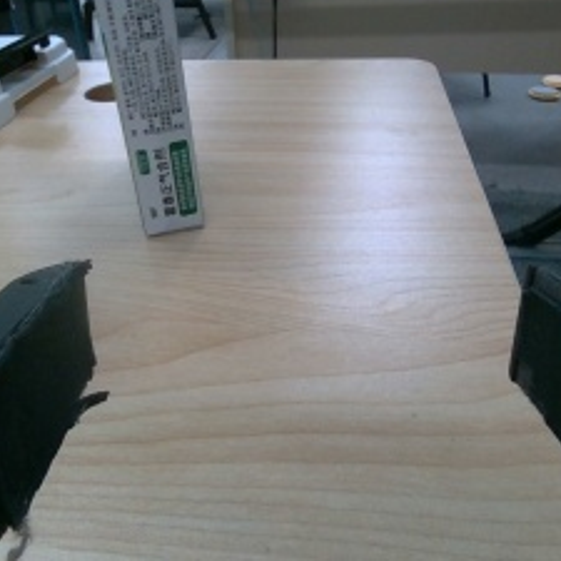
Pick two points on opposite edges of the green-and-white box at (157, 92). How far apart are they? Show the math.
Physical span ≈ 2.5 cm
Endpoints: (118, 99), (182, 89)
Span in the image = √((182 - 118)² + (99 - 89)²) = 65 px
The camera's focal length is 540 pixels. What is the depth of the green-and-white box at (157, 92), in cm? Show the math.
Distance from the camera = focal length · physical span / span in the image = 540 · 2.5 / 65 = 20.8 cm
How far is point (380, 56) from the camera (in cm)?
143.1
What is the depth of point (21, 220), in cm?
27.0
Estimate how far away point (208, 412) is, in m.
0.17
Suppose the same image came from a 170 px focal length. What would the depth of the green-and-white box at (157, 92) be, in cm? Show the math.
Distance from the camera = focal length · physical span / span in the image = 170 · 2.5 / 65 = 6.5 cm
